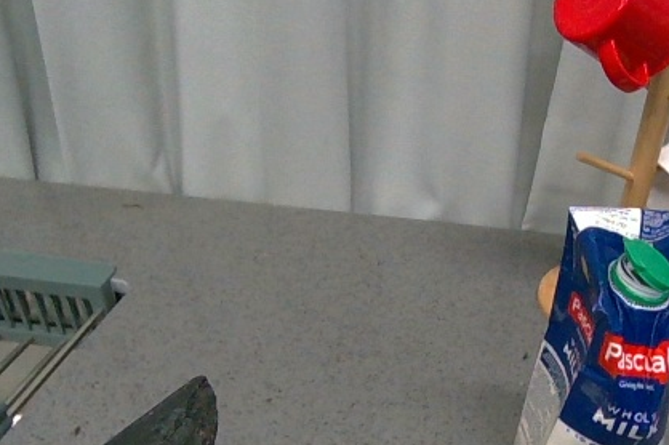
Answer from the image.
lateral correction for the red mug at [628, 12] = right
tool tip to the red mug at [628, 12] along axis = 13.9in
